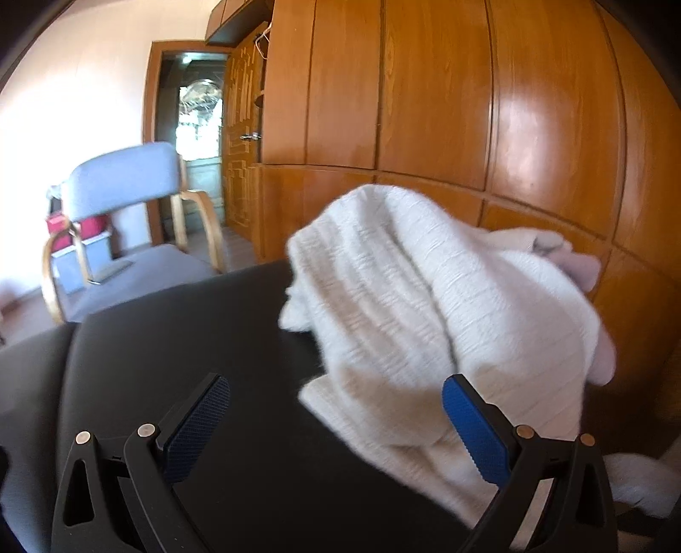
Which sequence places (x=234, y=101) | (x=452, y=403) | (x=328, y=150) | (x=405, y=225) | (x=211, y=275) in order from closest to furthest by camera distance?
(x=452, y=403) < (x=405, y=225) < (x=211, y=275) < (x=328, y=150) < (x=234, y=101)

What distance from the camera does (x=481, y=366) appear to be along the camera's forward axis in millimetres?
135

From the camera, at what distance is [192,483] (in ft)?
0.46

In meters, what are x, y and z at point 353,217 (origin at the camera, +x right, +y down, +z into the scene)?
(0.014, -0.063, 0.198)

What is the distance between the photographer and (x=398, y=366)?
0.15 m

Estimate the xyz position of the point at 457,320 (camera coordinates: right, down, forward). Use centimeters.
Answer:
(7.8, 1.4, 15.5)

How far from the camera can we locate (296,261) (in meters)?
0.19

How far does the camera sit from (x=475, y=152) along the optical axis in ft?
1.77

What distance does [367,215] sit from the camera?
0.20m

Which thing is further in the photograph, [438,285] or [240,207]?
[240,207]

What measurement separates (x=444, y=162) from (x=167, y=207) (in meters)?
2.76

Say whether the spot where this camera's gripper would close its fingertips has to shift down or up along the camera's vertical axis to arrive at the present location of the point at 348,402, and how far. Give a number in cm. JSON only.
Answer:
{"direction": "down", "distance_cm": 3.0}

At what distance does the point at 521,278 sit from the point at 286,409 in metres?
0.23

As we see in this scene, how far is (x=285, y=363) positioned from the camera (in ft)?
0.86

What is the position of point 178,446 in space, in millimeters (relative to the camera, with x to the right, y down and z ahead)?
(-49, 46, 61)

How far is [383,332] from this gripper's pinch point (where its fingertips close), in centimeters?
4.7

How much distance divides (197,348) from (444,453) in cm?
26.8

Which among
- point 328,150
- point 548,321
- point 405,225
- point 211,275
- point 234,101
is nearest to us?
point 548,321

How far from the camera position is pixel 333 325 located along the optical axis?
0.17m

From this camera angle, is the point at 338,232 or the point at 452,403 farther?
the point at 338,232

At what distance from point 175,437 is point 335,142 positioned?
1.02 m

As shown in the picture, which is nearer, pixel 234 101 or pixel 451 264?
pixel 451 264

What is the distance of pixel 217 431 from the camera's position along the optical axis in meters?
0.18

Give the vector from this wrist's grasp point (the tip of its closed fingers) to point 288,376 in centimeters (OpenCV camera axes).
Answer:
(-4.7, 4.0, 11.9)

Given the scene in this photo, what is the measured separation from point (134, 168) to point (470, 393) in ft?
3.42

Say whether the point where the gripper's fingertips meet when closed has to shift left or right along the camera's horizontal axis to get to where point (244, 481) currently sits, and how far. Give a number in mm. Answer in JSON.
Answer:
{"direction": "left", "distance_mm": 68}

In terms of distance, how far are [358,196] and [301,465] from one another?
0.22m
